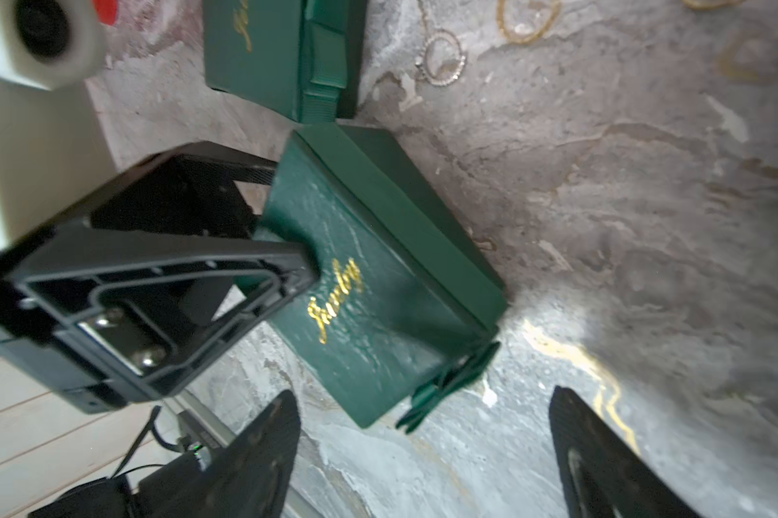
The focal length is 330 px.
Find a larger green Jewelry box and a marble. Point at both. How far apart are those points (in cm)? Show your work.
Larger green Jewelry box: pixel (391, 329), depth ≈ 11.3 cm
Marble: pixel (659, 187), depth ≈ 9.1 cm
Offset in the image plane ≈ 8.9 cm
Depth offset = 11.3 - 9.1 = 2.2 cm
Total distance = √(offset in the image plane² + depth offset²) = √(8.9² + 2.2²) = 9.2 cm
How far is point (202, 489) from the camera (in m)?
0.063
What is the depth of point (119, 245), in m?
0.106
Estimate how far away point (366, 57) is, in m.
0.149
